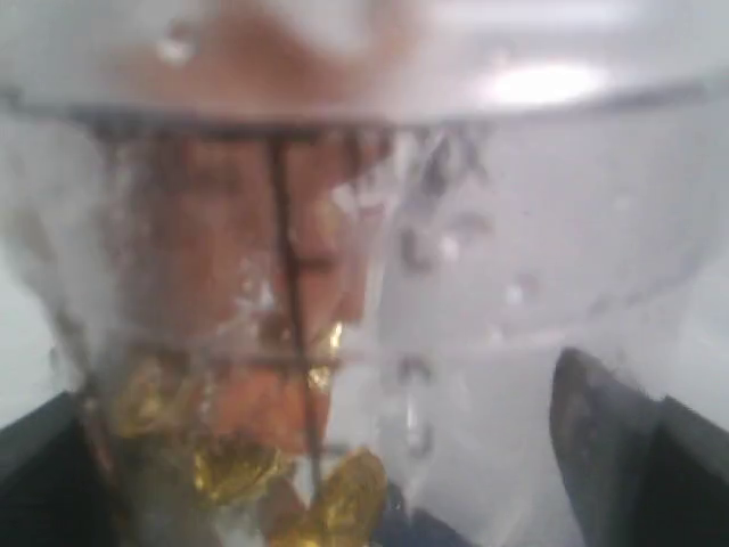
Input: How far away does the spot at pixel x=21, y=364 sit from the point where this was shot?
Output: It's about 0.277m away.
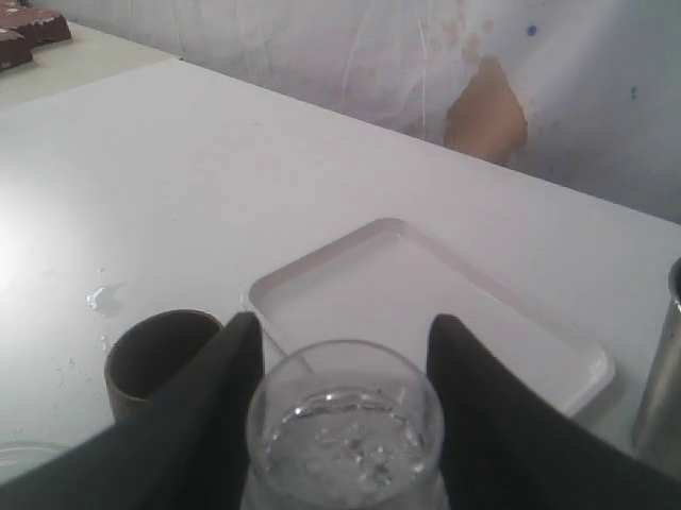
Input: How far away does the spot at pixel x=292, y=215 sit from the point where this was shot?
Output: It's about 0.461m away.
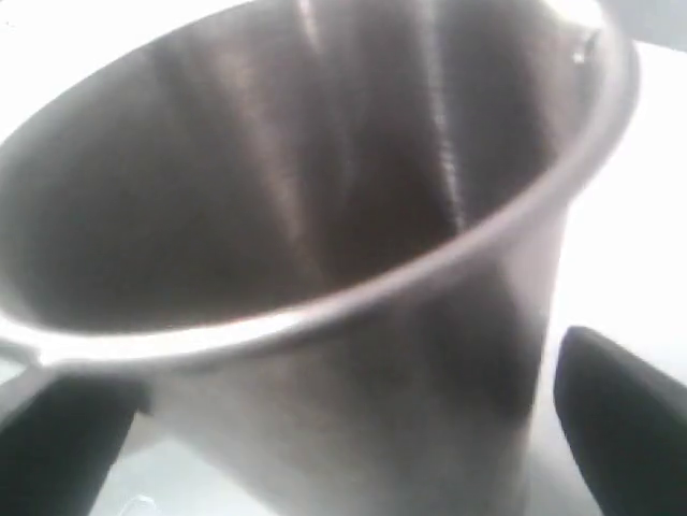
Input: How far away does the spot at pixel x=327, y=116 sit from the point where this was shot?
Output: It's about 0.121m away.
